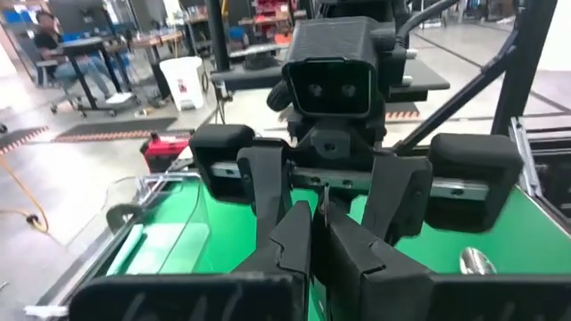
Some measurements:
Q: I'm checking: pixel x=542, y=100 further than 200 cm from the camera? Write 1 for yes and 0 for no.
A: 1
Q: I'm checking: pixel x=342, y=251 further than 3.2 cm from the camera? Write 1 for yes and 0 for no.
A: 1
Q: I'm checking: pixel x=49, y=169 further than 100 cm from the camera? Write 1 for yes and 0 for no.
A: 1
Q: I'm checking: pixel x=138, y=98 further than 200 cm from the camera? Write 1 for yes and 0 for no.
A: 1
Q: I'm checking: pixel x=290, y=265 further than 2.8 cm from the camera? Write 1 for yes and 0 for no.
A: 1
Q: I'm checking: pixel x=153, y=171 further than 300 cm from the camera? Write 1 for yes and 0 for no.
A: 0
